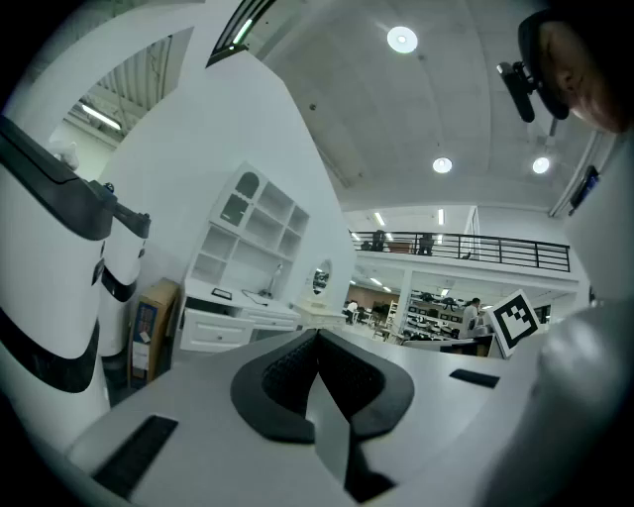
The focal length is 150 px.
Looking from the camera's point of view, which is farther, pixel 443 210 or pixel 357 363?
pixel 443 210

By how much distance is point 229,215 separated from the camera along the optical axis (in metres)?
1.150

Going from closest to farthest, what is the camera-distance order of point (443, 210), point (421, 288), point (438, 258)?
1. point (438, 258)
2. point (421, 288)
3. point (443, 210)

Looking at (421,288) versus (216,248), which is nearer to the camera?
(216,248)

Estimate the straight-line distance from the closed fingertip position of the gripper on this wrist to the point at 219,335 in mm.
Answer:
844

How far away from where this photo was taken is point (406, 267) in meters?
4.154

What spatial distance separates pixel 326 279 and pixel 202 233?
6.685 feet

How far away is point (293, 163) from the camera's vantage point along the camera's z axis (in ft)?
6.150

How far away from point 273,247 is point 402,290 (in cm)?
402.2

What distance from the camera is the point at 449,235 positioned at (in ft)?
12.778

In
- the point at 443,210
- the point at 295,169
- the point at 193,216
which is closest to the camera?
the point at 193,216

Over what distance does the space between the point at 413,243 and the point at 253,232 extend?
191.95 inches

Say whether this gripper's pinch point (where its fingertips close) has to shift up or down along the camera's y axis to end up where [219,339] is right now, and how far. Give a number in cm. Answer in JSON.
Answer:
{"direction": "down", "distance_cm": 40.0}

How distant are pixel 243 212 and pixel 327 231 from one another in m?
1.524

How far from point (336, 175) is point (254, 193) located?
5.183 metres

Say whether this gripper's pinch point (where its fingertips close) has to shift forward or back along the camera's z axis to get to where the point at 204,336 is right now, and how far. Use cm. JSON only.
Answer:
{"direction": "forward", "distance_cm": 48.6}

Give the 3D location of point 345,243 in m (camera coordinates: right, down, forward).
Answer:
(0.570, -0.226, 2.940)

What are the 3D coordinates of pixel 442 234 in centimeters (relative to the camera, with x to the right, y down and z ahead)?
(416.2, -67.2, 407.9)

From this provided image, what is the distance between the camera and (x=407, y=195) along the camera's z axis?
196.06 inches

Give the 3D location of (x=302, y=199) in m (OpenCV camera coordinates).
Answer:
(-0.200, -0.785, 2.052)

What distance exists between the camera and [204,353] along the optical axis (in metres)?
0.583

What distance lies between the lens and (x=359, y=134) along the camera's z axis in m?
4.080

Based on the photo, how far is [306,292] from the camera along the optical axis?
222.0 centimetres

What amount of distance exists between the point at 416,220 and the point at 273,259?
5926 millimetres

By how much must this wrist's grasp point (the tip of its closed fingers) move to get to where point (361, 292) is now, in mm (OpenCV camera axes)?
(1909, 1601, 6089)

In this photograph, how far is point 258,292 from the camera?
1.656 meters
